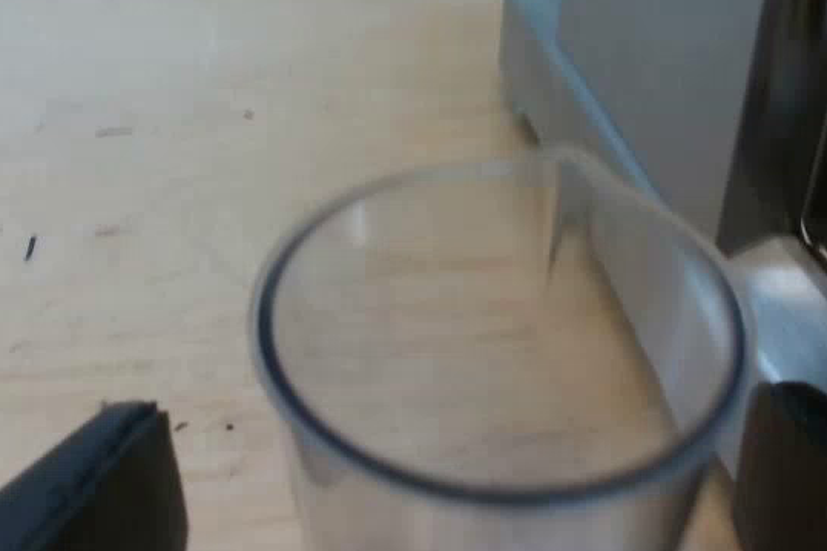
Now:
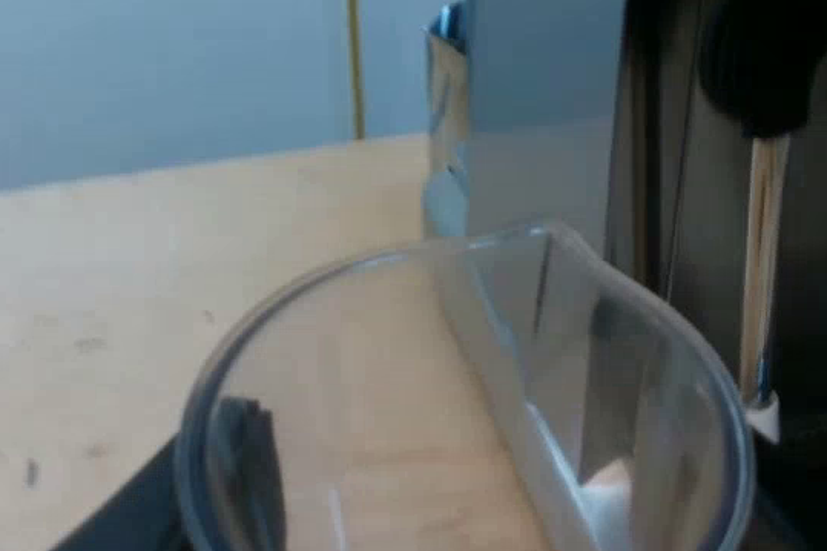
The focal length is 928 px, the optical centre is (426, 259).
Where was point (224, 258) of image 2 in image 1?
[270, 62]
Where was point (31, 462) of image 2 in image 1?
[33, 239]
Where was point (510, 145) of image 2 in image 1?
out of view
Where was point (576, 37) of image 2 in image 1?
out of view
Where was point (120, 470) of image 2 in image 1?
[134, 253]
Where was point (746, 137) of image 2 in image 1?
out of view
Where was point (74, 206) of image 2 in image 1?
[108, 6]
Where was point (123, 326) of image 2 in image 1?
[151, 117]
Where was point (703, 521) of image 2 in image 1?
on the gripper
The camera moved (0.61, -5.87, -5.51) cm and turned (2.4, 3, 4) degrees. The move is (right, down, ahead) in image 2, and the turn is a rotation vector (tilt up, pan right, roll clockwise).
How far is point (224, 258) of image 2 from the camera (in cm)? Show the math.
In image 1: (270, 62)
Lens distortion: small
Without the rotation = (270, 62) rotated by (-2.4, -3, -4) degrees = (209, 113)
Parallax in y = 113 - 258 = -145 px
Pixels from centre = 113 - 259 = -146 px
Depth = (focal length * move down - pixels from centre * move ahead) / parallax = (928 * (-5.87) - (-146) * (-5.51)) / (-145) = (-5447.36 - 804.46) / (-145) = -6251.82 / (-145) = 43.1 cm
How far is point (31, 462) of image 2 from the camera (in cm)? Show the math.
In image 1: (33, 239)
Lens distortion: small
Without the rotation = (33, 239) rotated by (-2.4, -3, -4) degrees = (-25, 308)
Parallax in y = 308 - 462 = -154 px
Pixels from centre = 308 - 259 = 49 px
Depth = (focal length * move down - pixels from centre * move ahead) / parallax = (928 * (-5.87) - 49 * (-5.51)) / (-154) = (-5447.36 - (-269.99)) / (-154) = -5177.37 / (-154) = 33.6 cm
